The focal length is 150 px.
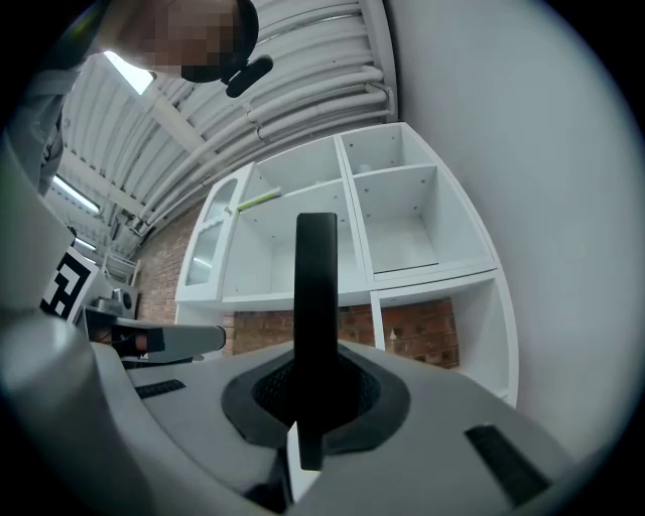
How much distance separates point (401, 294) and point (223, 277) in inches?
18.35

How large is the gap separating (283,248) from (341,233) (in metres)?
0.27

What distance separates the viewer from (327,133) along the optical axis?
1036 millimetres

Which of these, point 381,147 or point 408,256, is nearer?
point 408,256

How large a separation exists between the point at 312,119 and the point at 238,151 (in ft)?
2.24

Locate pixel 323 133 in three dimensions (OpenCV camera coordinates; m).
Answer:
(0.003, -1.031, 1.030)

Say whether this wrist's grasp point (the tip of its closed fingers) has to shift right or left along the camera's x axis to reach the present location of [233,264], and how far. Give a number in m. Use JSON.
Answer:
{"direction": "left", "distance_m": 0.281}

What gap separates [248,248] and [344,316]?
44.3cm

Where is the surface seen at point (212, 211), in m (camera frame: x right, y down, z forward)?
(-0.499, -0.223, 0.585)

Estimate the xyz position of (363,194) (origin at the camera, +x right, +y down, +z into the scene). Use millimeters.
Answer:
(129, -211, 452)

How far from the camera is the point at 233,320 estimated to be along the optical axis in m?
0.71

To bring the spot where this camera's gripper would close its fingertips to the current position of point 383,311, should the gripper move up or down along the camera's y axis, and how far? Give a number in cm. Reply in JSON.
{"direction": "down", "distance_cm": 13.9}

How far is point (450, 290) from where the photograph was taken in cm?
27.9

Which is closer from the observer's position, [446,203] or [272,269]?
[446,203]

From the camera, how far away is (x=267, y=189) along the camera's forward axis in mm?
709

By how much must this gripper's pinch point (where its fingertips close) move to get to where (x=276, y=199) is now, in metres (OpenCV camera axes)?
(-0.142, -0.252, 0.358)

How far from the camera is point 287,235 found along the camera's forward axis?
652 millimetres

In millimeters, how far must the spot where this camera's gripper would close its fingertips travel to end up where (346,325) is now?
494

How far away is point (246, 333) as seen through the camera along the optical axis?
663 millimetres

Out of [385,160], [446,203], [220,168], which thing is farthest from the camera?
[220,168]

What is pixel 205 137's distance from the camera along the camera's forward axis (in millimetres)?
1108

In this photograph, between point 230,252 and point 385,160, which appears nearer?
point 230,252

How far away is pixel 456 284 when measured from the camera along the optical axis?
0.761ft

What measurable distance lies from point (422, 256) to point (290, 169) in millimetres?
688

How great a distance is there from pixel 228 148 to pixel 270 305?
139.7 centimetres

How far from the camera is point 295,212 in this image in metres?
0.52

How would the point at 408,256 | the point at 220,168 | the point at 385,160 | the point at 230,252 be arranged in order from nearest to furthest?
1. the point at 230,252
2. the point at 408,256
3. the point at 385,160
4. the point at 220,168
